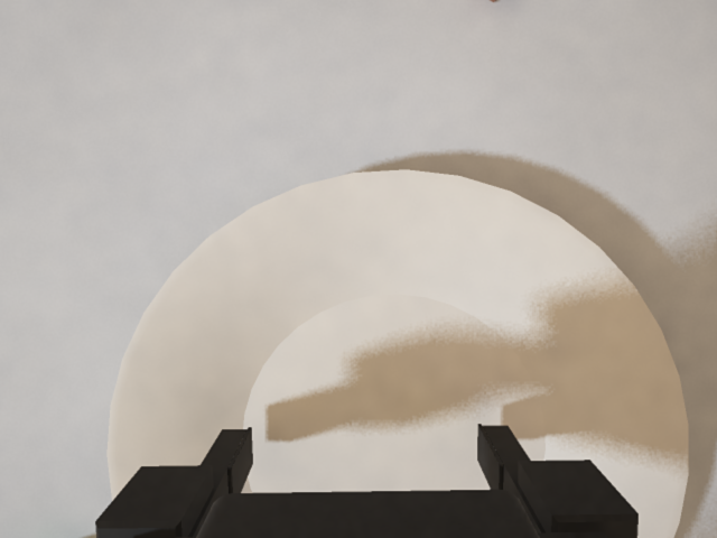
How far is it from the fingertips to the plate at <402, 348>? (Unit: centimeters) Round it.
3 cm
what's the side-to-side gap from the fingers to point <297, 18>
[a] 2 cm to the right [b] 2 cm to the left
[b] 2 cm to the left
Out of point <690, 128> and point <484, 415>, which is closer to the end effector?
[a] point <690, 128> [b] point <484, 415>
[b] point <484, 415>
